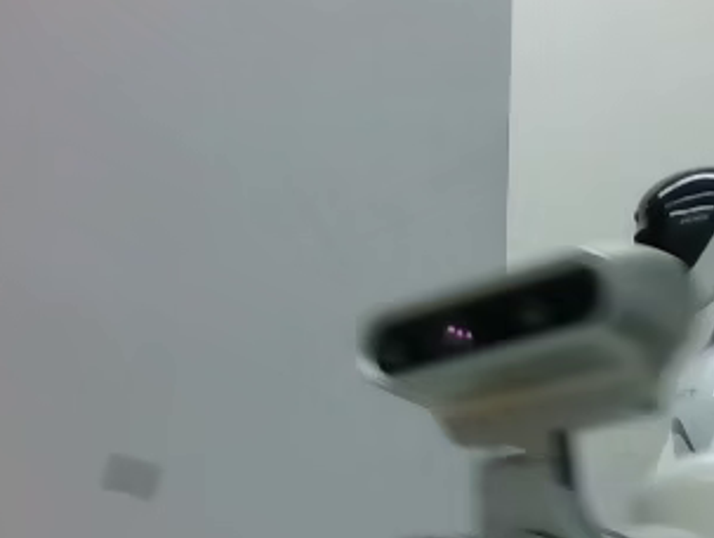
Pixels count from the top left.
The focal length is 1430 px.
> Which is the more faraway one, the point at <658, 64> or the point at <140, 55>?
the point at <658, 64>
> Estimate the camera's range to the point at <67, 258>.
31.3 in
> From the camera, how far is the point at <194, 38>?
31.9 in
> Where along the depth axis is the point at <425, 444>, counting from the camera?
30.5 in
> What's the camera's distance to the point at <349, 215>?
31.2 in
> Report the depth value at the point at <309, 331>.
30.9 in
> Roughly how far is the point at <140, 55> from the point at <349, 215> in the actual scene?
5.8 in
